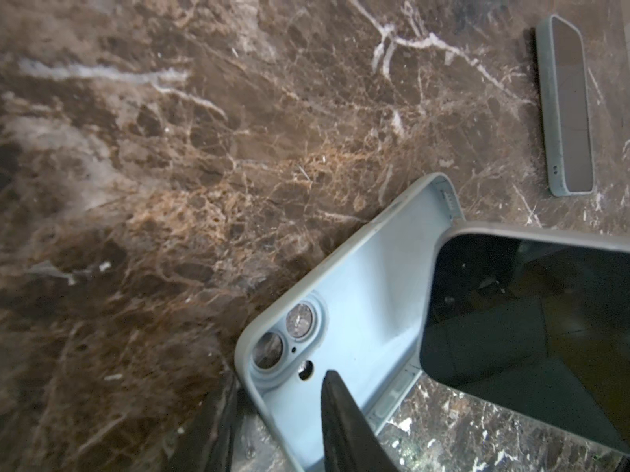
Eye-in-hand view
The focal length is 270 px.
Q1. which way to nudge the arm for the phone @ (542, 328), left or right
A) left B) right
A1. B

Q2. How far are the gripper fingertips from the light blue case @ (364, 292)?
A) 6.0 cm B) 9.7 cm
A2. A

Q3. need the TCP aimed at the phone @ (542, 328), camera frame up or down?
A) up B) down
A3. A

Q4. Depth of the phone @ (542, 328) from the viewer?
A) 15.2 cm B) 8.6 cm C) 4.9 cm D) 27.0 cm
A4. B

